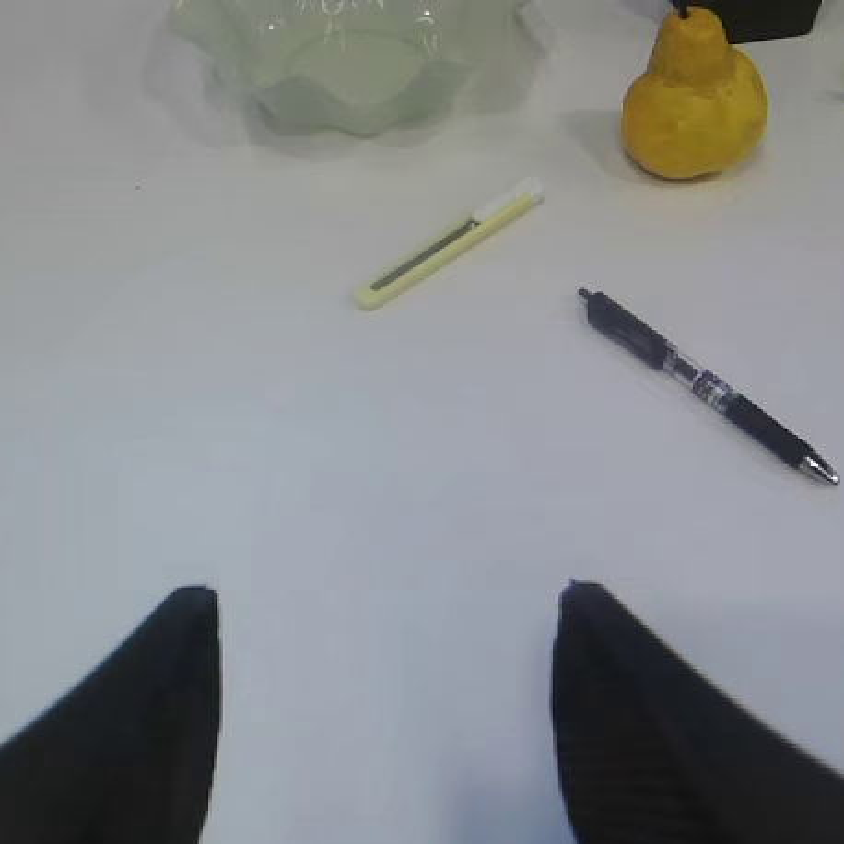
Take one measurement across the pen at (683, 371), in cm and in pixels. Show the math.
True size ≈ 14.0 cm
Edges: (583, 299), (837, 482)
Size in pixels = sqrt((837 - 583)^2 + (482 - 299)^2) = 313 px
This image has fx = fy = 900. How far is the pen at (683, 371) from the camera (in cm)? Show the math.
Distance from the camera = focal length * true size / size in pixels = 900 * 14.0 / 313 = 40.3 cm
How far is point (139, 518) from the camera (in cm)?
38.9
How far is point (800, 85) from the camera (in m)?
0.557
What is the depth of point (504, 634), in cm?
35.1
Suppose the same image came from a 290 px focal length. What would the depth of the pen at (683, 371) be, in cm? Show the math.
Distance from the camera = focal length * true size / size in pixels = 290 * 14.0 / 313 = 13.0 cm
